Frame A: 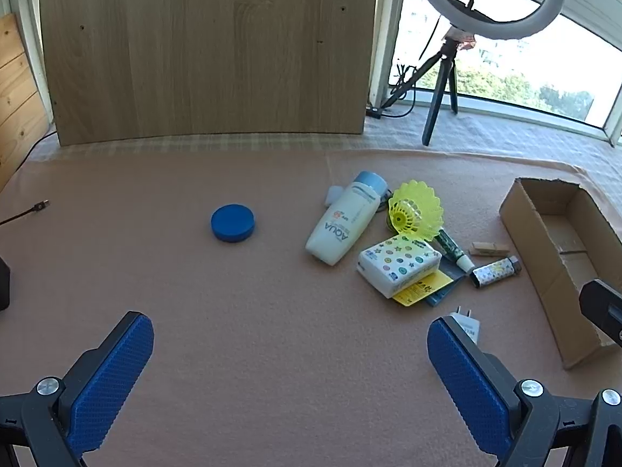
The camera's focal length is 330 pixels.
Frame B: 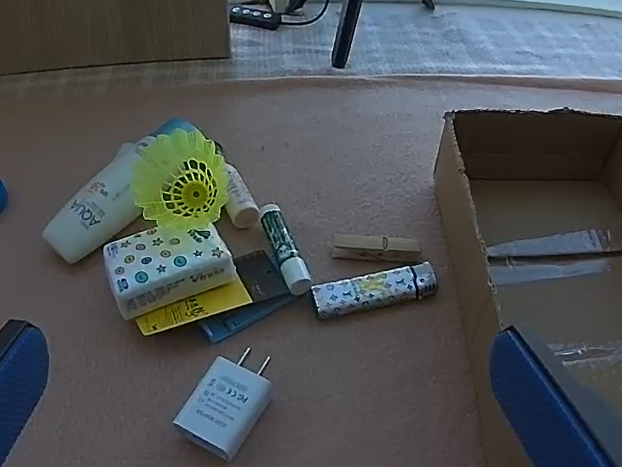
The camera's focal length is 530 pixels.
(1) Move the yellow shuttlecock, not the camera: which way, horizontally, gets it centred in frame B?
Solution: right
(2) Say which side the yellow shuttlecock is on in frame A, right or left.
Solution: right
